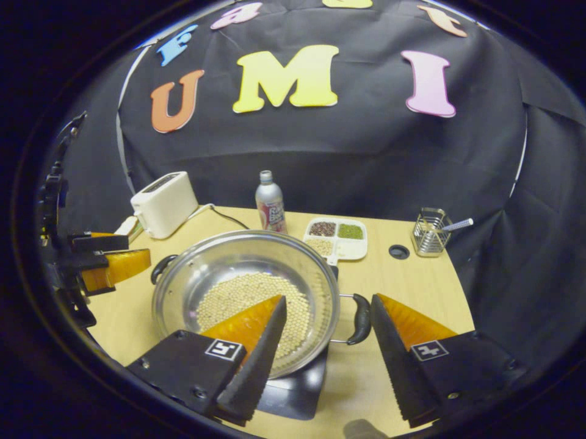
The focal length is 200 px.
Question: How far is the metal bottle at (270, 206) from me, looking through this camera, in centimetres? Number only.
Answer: 44.0

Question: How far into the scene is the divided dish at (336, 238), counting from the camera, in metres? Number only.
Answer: 0.468

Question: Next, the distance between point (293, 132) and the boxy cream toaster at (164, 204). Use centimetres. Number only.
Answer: 48.5

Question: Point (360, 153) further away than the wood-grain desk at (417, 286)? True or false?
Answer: True

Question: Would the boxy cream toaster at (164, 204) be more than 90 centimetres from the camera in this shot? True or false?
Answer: False

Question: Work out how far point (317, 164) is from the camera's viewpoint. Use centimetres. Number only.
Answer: 62.1

